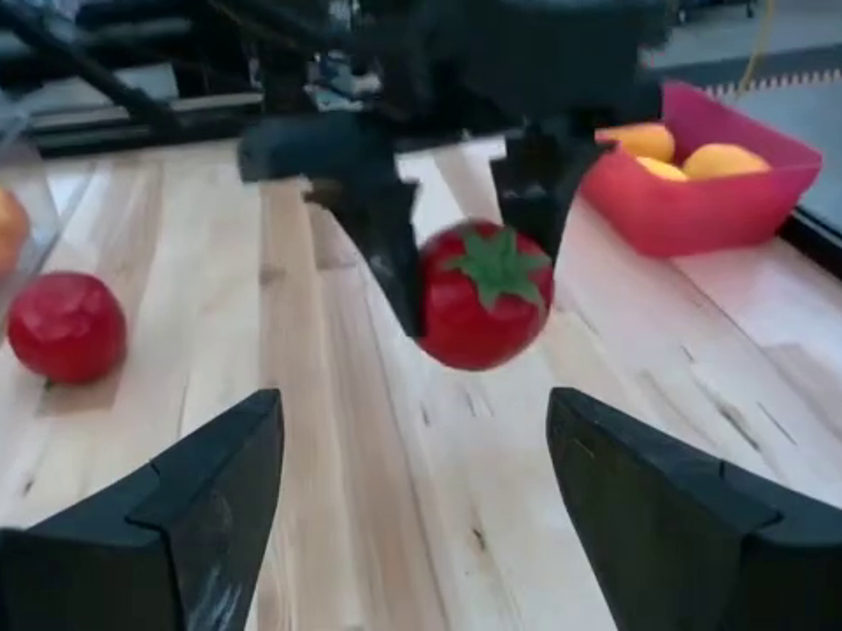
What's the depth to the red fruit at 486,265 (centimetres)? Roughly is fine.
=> 24
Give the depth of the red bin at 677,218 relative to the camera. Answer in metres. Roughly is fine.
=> 0.40
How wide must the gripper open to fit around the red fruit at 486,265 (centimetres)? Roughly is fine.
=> 5
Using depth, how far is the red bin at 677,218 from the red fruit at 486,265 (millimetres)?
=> 243
